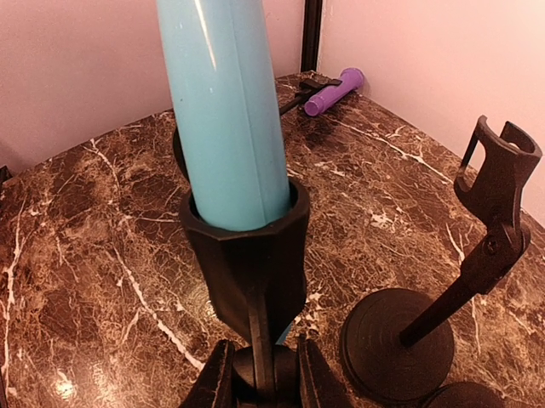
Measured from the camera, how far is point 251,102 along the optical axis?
71 mm

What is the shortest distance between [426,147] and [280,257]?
1.510ft

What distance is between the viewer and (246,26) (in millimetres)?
63

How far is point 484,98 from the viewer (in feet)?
1.191

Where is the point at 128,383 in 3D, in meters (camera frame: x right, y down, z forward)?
(-0.117, 0.153, 0.198)

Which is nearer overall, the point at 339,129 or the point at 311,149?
the point at 311,149

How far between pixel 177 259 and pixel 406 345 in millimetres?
233

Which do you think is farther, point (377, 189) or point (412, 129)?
point (412, 129)

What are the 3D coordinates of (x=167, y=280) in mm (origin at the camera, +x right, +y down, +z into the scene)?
(-96, 74, 271)

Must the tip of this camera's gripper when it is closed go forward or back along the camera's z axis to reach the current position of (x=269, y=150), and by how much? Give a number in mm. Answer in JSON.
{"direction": "back", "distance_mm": 17}

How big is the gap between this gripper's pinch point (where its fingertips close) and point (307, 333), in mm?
162

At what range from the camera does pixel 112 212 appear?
32.9 cm

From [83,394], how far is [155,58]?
526 mm

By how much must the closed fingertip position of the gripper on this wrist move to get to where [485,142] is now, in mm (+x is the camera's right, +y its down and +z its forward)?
(105, -82, 16)

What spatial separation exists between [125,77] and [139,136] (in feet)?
0.422

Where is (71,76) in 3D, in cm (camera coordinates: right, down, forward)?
(-33.3, -22.2, 39.2)

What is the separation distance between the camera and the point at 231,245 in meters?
0.076

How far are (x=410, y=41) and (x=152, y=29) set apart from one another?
46.9 centimetres

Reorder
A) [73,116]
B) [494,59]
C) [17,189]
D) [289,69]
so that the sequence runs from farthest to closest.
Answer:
[289,69] > [73,116] > [17,189] > [494,59]

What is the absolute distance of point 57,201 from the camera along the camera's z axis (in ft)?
1.118

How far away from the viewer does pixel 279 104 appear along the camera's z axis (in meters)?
0.512

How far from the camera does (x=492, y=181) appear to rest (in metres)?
0.113

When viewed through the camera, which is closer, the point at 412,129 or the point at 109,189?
the point at 109,189

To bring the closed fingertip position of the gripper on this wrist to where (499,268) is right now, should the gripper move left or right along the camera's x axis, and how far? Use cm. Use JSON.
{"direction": "right", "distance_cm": 11.7}

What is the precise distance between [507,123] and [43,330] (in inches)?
16.23

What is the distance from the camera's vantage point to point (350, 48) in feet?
1.829

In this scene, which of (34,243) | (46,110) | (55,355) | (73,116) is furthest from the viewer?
(73,116)
